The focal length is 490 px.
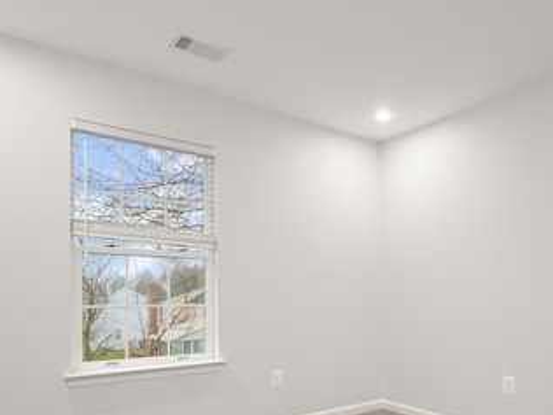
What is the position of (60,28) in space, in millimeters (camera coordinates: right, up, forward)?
(-1187, 977, 3141)

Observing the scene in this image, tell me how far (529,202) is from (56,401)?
133 inches

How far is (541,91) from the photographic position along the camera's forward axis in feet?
11.0

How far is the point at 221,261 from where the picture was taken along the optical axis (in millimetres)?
3765

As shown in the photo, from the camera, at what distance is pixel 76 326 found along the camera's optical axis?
10.5 feet

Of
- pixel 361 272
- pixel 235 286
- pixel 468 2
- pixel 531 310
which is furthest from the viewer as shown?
pixel 361 272

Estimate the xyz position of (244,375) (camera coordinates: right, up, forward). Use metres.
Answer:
(-0.24, -1.31, 3.71)

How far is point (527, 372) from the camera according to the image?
3.12 m

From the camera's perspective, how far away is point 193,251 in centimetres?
372

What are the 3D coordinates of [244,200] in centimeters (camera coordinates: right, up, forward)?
(-23, 3, 395)

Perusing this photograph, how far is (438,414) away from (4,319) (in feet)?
10.4

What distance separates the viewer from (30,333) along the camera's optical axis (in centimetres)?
304

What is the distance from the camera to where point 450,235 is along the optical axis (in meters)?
3.89

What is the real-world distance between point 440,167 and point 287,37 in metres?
1.79

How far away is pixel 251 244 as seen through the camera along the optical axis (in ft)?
12.9

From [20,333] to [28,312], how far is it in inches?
5.0

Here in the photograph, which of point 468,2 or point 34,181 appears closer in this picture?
point 468,2

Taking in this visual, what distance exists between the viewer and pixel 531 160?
131 inches

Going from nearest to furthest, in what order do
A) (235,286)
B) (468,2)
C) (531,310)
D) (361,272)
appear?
1. (468,2)
2. (531,310)
3. (235,286)
4. (361,272)

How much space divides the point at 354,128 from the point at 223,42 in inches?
65.9

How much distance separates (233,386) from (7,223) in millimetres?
1821

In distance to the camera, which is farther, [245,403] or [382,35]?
[245,403]

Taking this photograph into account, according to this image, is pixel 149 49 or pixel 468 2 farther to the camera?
pixel 149 49
